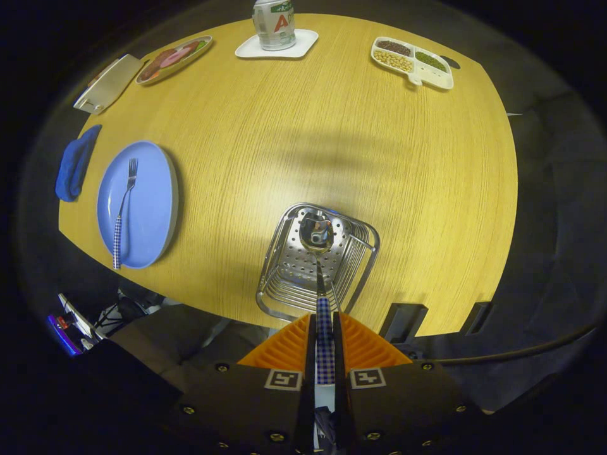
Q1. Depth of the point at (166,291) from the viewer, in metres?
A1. Its depth is about 0.129 m.

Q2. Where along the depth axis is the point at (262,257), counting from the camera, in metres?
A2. Close to 0.124 m.

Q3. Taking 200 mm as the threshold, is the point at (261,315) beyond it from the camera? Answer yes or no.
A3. no

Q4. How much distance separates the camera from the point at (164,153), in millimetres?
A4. Roughly 104 mm from the viewpoint.

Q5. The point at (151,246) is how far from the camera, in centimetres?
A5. It's 11.8 cm away.

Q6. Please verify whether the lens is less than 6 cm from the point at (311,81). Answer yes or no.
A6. no

